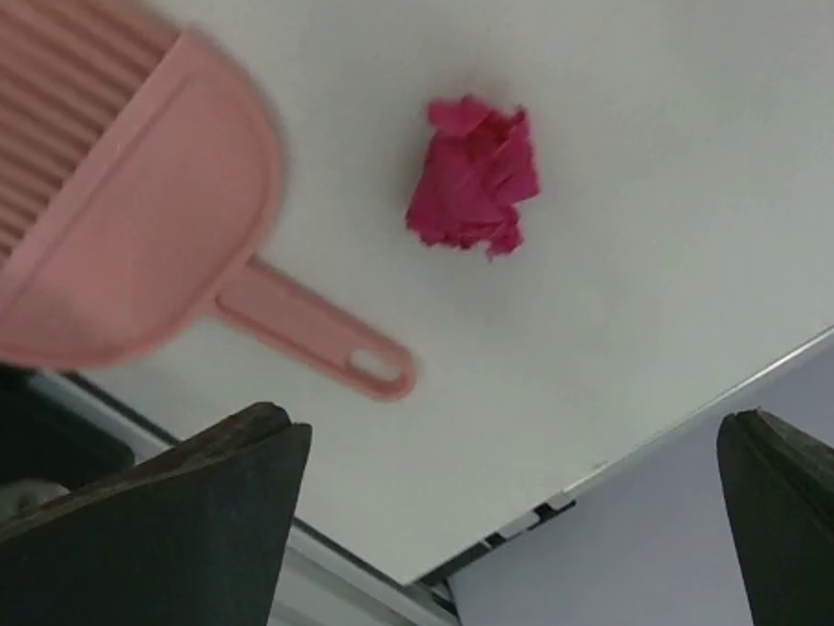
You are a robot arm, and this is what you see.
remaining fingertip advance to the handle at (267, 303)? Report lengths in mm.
approximately 94 millimeters
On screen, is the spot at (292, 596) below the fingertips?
yes
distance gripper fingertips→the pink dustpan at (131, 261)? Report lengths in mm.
approximately 156 millimeters
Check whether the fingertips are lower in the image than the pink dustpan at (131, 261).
yes
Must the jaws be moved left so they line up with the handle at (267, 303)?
yes
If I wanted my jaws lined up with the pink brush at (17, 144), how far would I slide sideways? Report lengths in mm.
134 millimeters left
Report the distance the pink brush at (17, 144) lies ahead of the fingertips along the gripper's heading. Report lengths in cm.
approximately 9.3 centimeters
